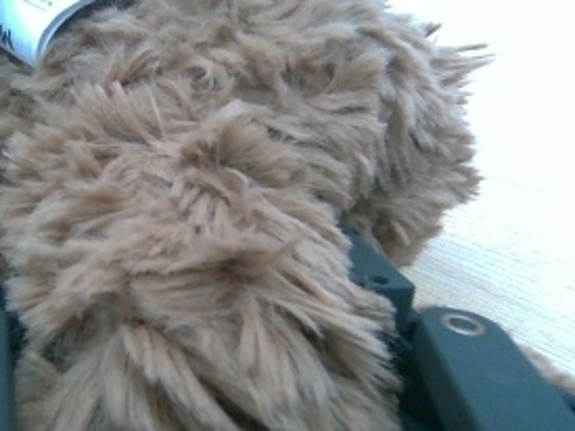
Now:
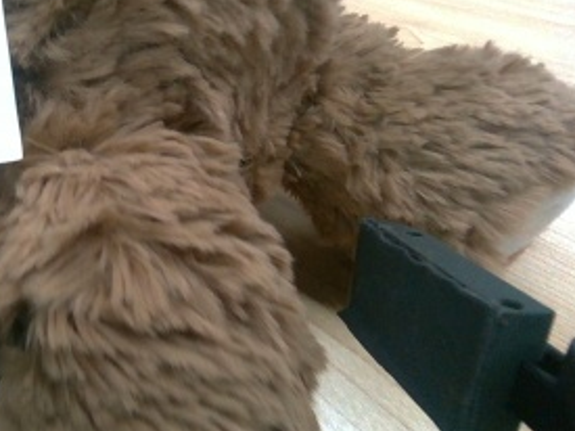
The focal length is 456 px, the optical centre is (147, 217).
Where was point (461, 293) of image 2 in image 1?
on the gripper
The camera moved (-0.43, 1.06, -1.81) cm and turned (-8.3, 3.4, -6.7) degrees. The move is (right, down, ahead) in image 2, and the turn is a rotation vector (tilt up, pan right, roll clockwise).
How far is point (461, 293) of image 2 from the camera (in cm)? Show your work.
In image 1: it moves with the camera, so can't triangulate
Depth ~ 7.1 cm
